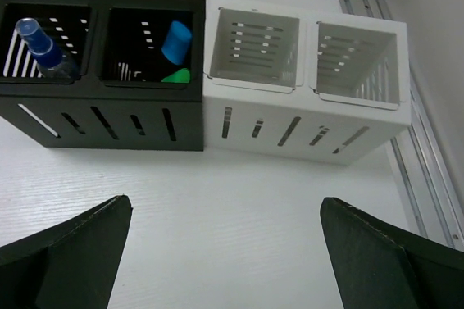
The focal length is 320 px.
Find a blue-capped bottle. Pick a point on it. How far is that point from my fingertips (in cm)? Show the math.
Where the fingertips would meet: at (223, 203), depth ~ 14.9 cm
Blue-capped bottle: at (56, 63), depth ~ 28.1 cm
Ahead = object depth - fingertip depth = 28.1 - 14.9 = 13.2 cm
Right of the fingertips ~ -14.7 cm
Down from the fingertips ~ -10.4 cm
Total distance = sqrt(ahead**2 + right**2 + down**2) = sqrt(13.2**2 + (-14.7)**2 + (-10.4)**2) = 22.3 cm
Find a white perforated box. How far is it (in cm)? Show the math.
Position in the image: (305, 84)
Edge pixels: (204, 69), (409, 98)
Size in the image = sqrt((409 - 204)**2 + (98 - 69)**2) = 207 px
Physical size ~ 17.8 cm
Distance = focal length * physical size / size in the image = 320 * 17.8 / 207 = 27.5 cm
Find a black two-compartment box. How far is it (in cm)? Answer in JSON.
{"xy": [120, 106], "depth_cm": 27.6}
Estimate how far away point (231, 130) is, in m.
0.334
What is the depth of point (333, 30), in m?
0.304
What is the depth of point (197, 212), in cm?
36.5
